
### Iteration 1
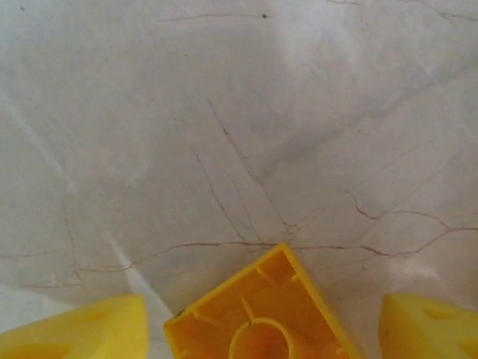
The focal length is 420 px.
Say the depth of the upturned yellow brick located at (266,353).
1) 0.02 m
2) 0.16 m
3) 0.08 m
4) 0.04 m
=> 3)
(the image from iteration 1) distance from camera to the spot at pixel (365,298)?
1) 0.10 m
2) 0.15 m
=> 1)

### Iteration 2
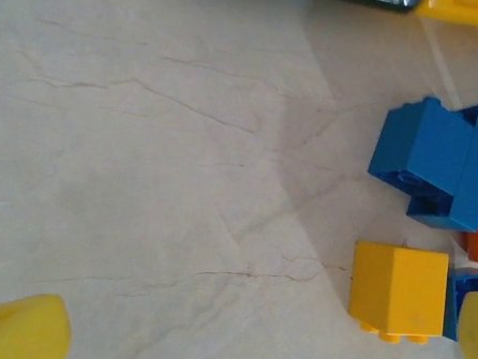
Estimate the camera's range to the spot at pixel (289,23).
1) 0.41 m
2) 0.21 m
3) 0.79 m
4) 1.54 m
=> 2)
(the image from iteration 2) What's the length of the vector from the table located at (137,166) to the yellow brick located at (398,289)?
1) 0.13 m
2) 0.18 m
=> 1)
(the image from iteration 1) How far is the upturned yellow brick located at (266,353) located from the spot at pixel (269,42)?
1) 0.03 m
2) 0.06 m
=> 2)
